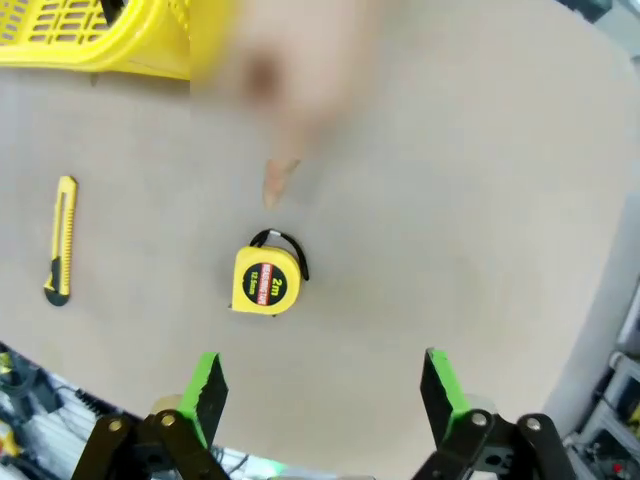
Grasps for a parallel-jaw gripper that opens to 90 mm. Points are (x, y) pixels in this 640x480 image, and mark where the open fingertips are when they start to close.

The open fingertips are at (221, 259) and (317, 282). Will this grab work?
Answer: Yes

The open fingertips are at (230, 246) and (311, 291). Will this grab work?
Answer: Yes

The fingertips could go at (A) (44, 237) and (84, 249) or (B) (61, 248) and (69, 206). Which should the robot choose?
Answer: A

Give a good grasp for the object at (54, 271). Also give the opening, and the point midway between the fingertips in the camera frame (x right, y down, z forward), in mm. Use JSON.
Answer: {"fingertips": [[49, 239], [78, 251]], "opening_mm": 44, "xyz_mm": [-273, -3, 320]}

